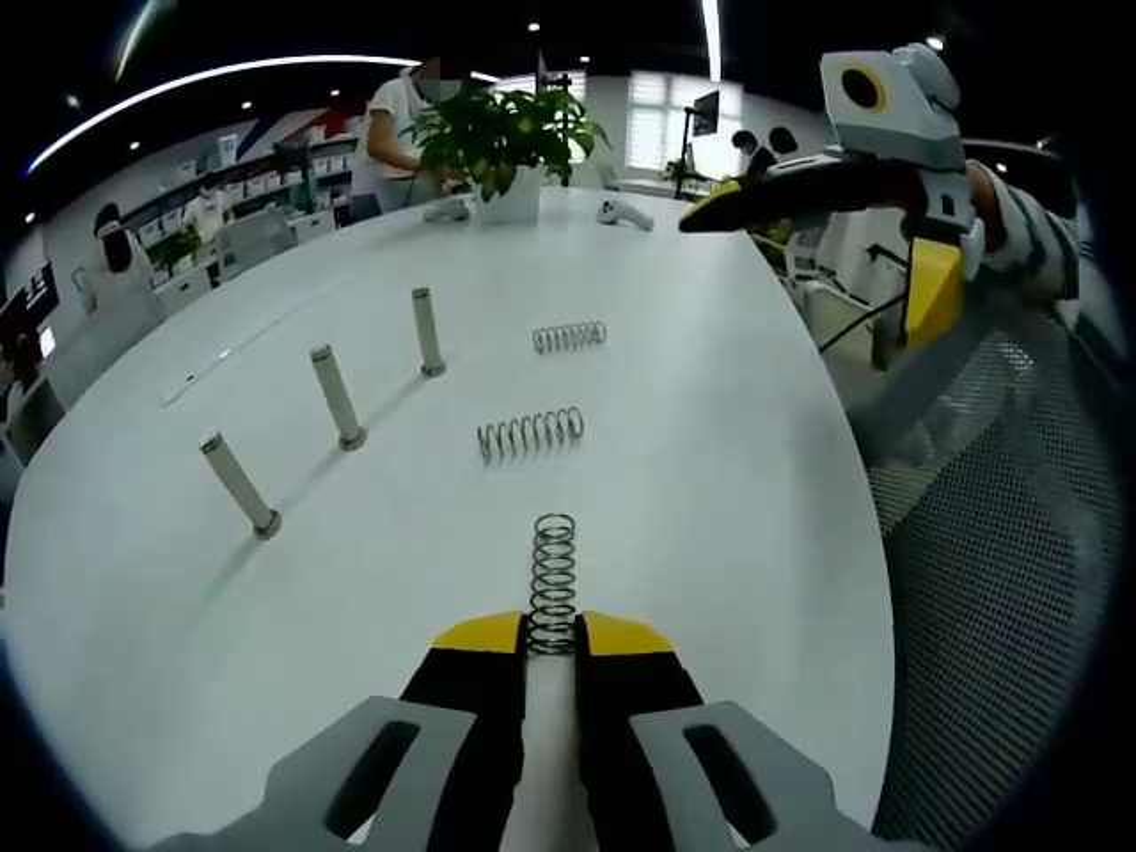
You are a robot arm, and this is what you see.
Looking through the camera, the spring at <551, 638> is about 11.5 centimetres away.
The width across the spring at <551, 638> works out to 1.6 centimetres.
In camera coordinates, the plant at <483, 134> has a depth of 50.8 centimetres.
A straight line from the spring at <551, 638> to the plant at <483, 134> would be 75.5 centimetres long.
